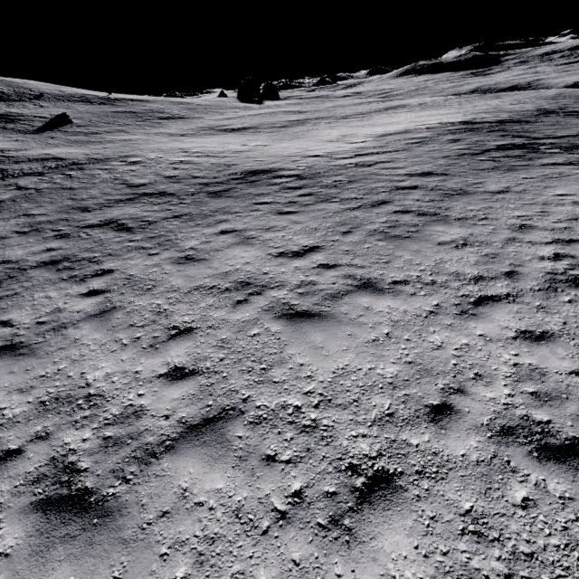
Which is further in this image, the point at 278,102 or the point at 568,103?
the point at 278,102

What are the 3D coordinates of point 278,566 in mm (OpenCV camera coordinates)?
(-107, 2617, 2732)

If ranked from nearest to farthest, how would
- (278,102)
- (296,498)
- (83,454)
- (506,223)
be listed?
(296,498)
(83,454)
(506,223)
(278,102)

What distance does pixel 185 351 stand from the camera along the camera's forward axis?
520 cm

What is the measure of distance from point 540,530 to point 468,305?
352cm

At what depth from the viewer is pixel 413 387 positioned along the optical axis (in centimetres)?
414

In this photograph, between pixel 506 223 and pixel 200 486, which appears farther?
pixel 506 223

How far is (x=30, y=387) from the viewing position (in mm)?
4871

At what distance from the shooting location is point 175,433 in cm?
393

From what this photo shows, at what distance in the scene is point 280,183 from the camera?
13734 mm

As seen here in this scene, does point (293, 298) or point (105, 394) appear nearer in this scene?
point (105, 394)

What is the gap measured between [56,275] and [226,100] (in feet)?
287

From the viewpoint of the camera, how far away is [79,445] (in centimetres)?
393

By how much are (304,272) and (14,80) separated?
8027 cm

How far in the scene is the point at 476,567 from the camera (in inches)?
102

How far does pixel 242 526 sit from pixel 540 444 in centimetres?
349

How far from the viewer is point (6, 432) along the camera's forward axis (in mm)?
4207

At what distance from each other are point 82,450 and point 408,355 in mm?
4856

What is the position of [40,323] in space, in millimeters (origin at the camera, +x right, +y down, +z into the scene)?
(-5488, 747, 6375)

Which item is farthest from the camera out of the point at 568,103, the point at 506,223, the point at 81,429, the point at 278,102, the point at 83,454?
the point at 278,102

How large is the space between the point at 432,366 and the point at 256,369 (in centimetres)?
274

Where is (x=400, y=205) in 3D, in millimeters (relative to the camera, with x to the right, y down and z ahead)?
(3816, -2882, 9969)

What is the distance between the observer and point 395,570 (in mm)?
2633
